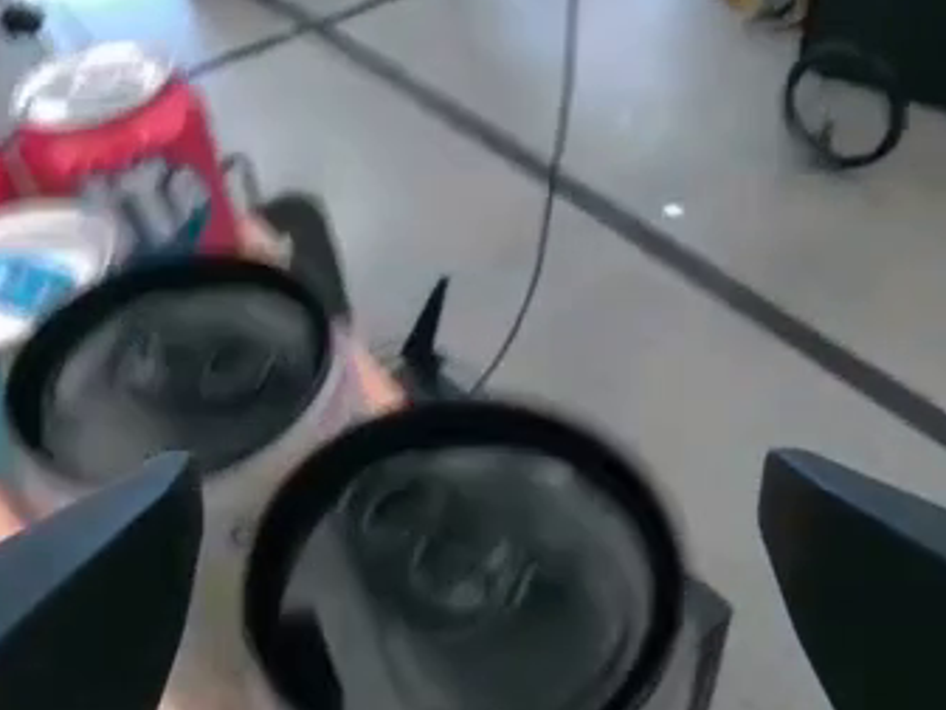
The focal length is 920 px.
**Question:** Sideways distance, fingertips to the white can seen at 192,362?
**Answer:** left by 4.5 centimeters

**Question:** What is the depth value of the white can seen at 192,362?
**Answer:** 14.9 centimeters

